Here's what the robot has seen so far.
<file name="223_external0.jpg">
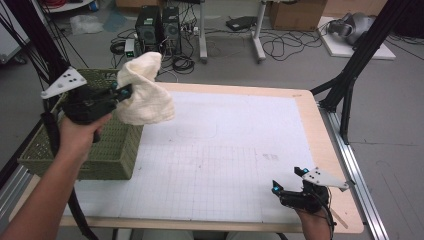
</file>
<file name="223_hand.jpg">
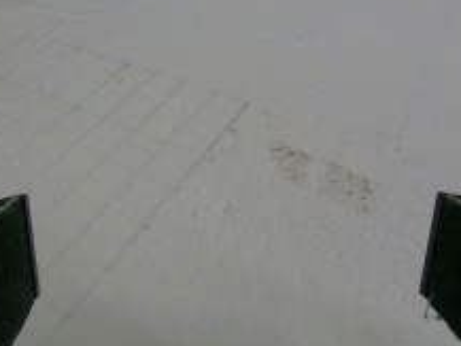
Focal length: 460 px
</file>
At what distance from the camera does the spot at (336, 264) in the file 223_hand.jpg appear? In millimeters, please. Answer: 178
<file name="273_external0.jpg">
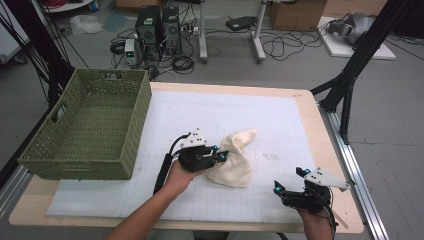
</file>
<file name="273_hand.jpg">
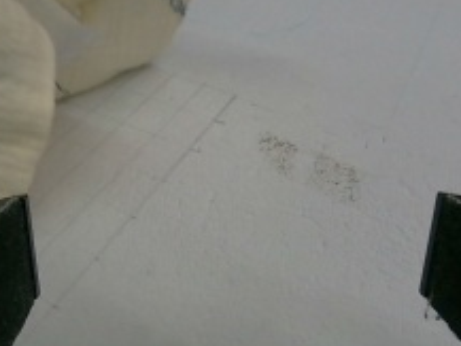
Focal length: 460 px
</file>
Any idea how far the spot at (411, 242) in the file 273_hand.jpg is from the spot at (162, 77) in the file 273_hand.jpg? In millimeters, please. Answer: 153
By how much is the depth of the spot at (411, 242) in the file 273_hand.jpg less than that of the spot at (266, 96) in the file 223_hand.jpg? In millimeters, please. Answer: 68
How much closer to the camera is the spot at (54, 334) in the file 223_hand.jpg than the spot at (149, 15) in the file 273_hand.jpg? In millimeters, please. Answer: 79
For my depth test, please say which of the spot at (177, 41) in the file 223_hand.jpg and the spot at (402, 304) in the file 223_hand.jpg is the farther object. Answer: spot at (177, 41) in the file 223_hand.jpg
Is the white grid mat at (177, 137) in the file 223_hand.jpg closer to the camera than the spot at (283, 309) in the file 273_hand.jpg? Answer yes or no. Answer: no
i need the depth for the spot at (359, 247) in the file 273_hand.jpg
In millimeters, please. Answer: 181
